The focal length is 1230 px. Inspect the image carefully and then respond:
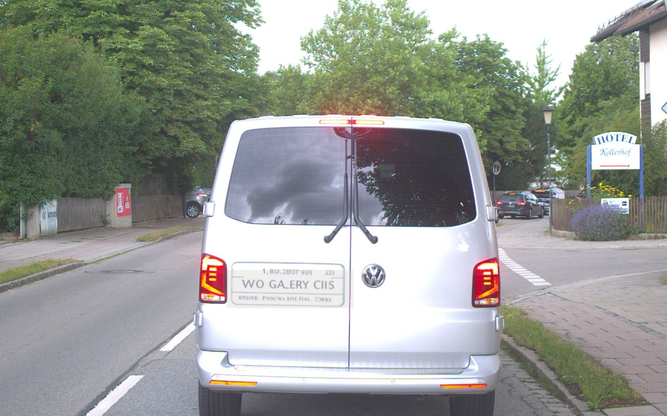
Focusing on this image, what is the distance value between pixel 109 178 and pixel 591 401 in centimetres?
3372

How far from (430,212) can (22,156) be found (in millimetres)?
27260

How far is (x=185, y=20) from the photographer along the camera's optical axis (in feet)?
148

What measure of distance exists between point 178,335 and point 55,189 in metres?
21.9

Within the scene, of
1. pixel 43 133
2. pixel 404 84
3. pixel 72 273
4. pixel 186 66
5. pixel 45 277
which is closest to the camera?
pixel 45 277

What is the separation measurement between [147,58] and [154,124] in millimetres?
2413

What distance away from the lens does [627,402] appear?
8.46 metres

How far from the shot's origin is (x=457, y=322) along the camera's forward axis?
6.95 m

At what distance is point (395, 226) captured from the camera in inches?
274

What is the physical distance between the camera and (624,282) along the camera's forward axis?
18.7 meters

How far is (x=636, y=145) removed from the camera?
33129 mm

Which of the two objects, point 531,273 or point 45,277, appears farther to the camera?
point 531,273

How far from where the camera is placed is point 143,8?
149 feet

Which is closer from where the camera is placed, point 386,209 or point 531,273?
point 386,209

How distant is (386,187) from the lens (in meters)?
6.95

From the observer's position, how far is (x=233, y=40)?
48.8 metres

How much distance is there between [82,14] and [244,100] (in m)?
6.87

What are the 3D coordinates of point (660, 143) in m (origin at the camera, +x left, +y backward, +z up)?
(-10.88, -40.83, 2.15)

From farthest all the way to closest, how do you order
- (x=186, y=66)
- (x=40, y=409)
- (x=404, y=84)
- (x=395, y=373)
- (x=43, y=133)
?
(x=404, y=84) > (x=186, y=66) > (x=43, y=133) > (x=40, y=409) > (x=395, y=373)

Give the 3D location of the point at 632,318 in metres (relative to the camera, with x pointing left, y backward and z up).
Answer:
(-3.28, -13.43, -1.21)

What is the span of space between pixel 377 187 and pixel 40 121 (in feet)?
88.7

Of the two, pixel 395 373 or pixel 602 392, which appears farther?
pixel 602 392

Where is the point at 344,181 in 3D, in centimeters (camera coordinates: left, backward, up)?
(-6, -694, 15)
